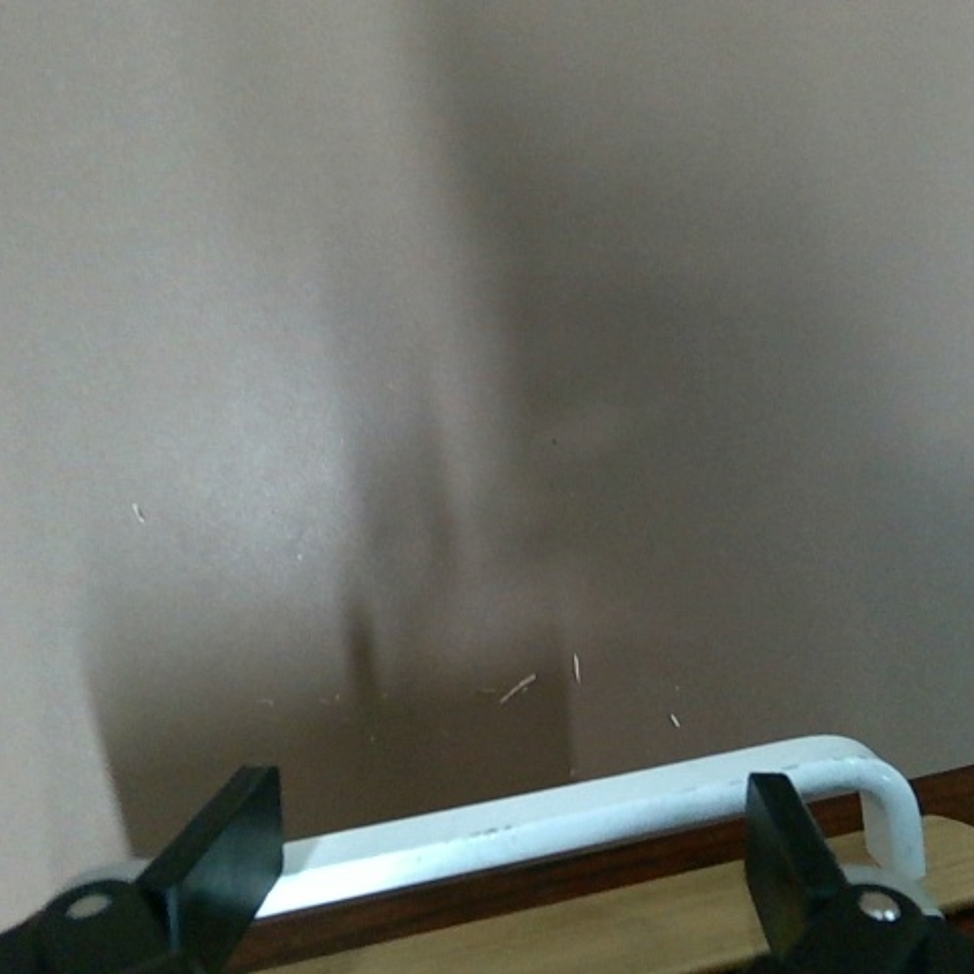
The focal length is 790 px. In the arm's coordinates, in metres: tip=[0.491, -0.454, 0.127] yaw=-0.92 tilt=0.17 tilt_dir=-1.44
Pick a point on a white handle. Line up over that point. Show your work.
White handle: pixel (581, 822)
Where the gripper would land: (516, 793)
Offset right in the picture ~ 0.012 m
Offset up in the picture ~ -0.002 m
Picture right, in the arm's axes = (cos(yaw), sin(yaw)) = (cos(-0.92), sin(-0.92)) = (0.606, -0.796)
Picture up, in the arm's axes = (-sin(yaw), cos(yaw)) = (0.796, 0.606)
Move = offset right * picture right + offset up * picture up = 0.012 * (0.606, -0.796) + (-0.002) * (0.796, 0.606) = (0.006, -0.011) m
Goal = tip + move = (0.491, -0.454) + (0.006, -0.011) = (0.497, -0.465) m
Length of the move = sqrt(0.006**2 + (-0.011)**2) = 0.013 m
Lined up before moving (within 0.02 m)? 0.013 < 0.02, so yes
